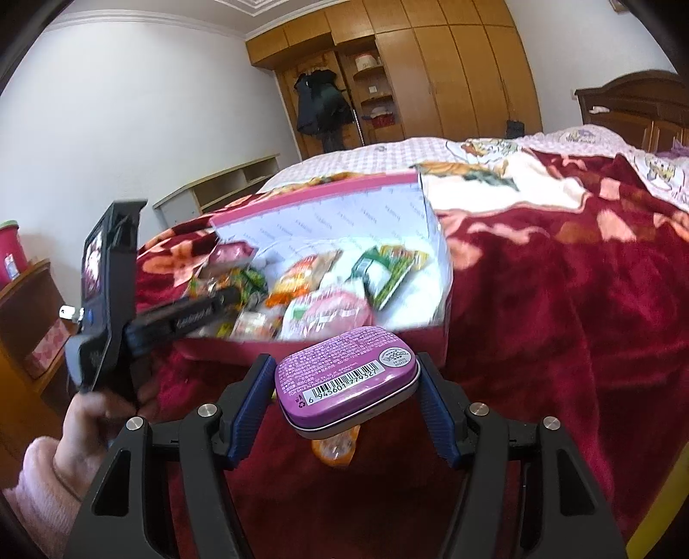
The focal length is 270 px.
camera-to-purple tin at (349, 379) distance:
95 mm
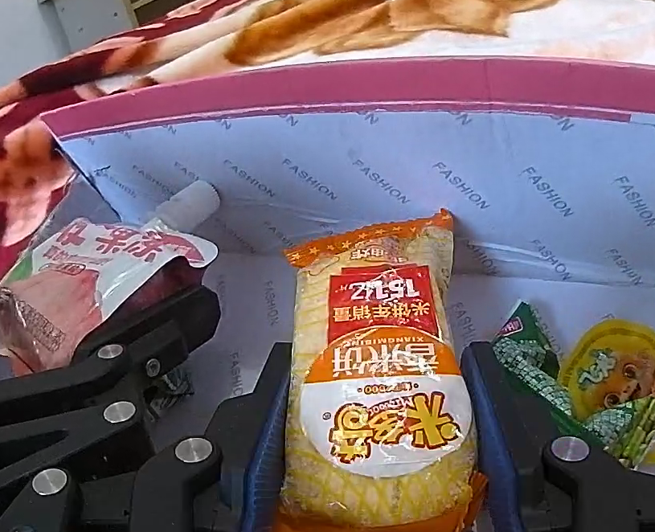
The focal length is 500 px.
camera-to-jelly cup at (640, 388) distance:
107 mm
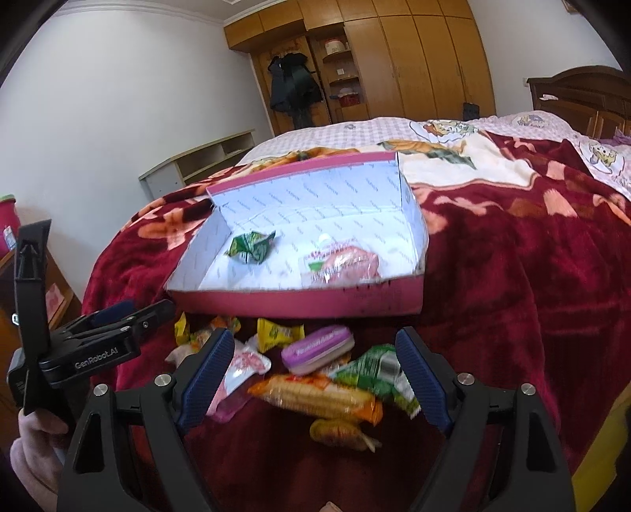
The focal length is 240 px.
camera-to-orange cracker pack at (315, 396) distance:
142 mm
